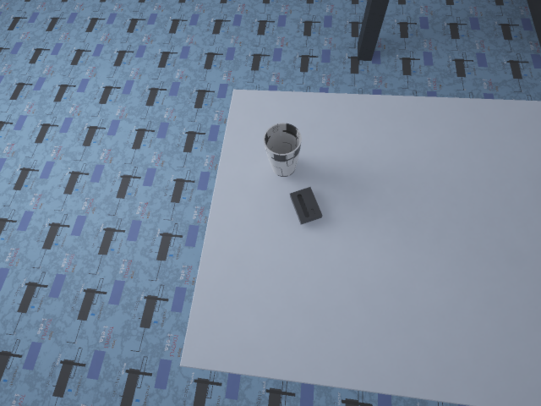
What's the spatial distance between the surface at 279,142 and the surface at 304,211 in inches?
8
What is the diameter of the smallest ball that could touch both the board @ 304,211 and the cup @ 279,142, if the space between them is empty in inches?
2
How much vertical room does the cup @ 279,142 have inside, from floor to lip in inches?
5
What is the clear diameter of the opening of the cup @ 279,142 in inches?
3
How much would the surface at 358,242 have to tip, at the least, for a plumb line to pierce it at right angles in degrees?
0
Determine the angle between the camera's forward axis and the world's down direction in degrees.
22
